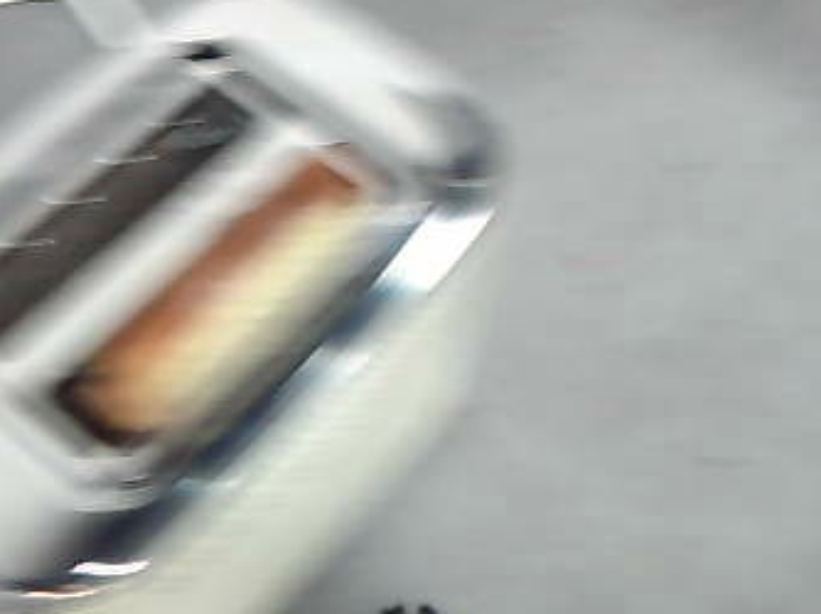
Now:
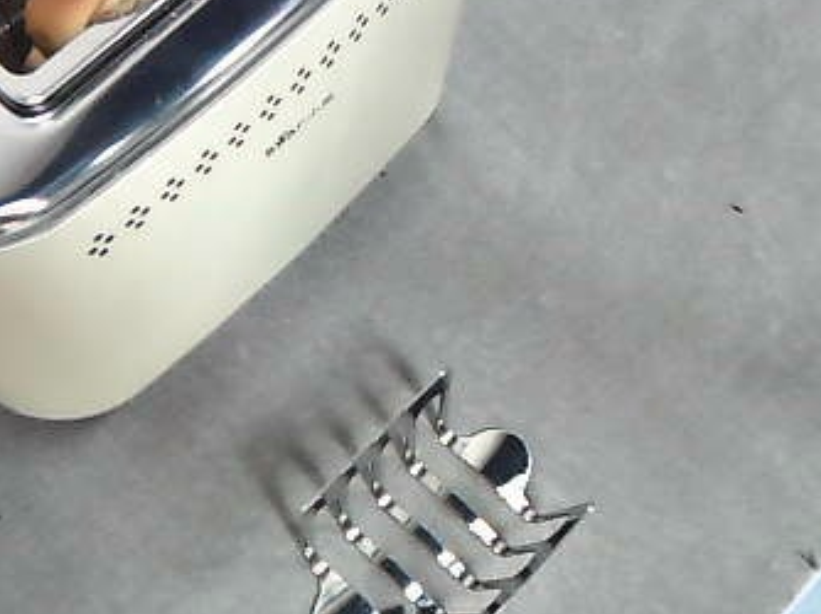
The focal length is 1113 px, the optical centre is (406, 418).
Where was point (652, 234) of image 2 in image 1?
[647, 492]
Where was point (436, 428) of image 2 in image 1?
out of view
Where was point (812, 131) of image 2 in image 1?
[781, 386]
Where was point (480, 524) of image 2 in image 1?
out of view
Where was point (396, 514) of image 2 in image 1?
out of view
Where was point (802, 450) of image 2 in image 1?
out of view
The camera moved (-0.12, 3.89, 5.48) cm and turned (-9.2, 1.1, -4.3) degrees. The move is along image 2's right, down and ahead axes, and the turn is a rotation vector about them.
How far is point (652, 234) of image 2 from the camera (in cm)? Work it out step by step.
Same point in image 1: (647, 492)
Lens distortion: small
With the camera's turn undone = (647, 492) rotated by (9.2, -1.1, 4.3) degrees = (625, 330)
Disparity in y = 330 − 234 = 96 px
Pixels from centre = 330 − 418 = -88 px
Depth = (focal length × move down − pixels from centre × move ahead) ÷ disparity = (1113 × 3.89 − (-88) × 5.48) ÷ 96 = (4329.57 − (-482.24)) ÷ 96 = 4811.81 ÷ 96 = 50.1 cm
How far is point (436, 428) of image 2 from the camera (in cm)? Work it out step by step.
Same point in image 1: out of view, so can't triangulate
Estimated depth ≈ 46.8 cm
